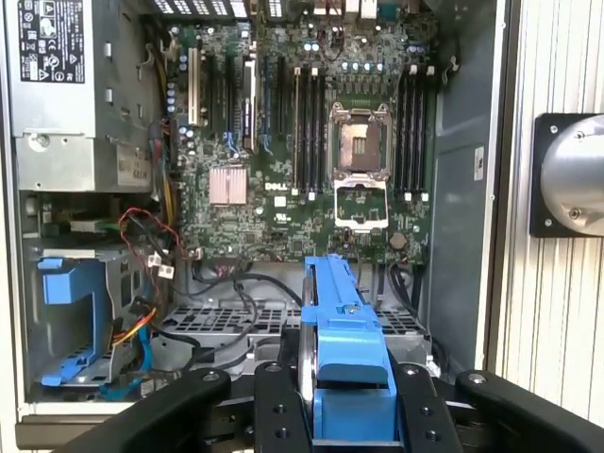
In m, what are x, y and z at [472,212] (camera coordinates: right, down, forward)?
(0.160, -0.015, 0.349)

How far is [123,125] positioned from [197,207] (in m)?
0.134

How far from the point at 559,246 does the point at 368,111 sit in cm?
31.8

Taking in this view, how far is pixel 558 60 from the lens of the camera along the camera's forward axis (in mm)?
468

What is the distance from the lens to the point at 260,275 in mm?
465

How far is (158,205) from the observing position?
0.443 m

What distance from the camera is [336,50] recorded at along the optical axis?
1.434 ft

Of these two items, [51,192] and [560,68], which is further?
[560,68]

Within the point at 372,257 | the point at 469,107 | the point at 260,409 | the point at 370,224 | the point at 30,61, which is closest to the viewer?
the point at 260,409

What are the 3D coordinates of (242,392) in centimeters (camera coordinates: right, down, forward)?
(-1.7, 4.5, 10.0)

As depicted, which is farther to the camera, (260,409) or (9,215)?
(9,215)

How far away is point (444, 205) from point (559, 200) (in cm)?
16.5

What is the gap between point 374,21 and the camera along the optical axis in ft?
1.368

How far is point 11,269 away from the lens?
12.04 inches

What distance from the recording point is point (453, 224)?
1.292 feet

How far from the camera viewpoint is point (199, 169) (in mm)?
448

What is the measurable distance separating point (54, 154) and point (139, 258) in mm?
128

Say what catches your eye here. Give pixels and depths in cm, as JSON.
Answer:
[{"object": "disk", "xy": [344, 350], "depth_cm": 9.4}]
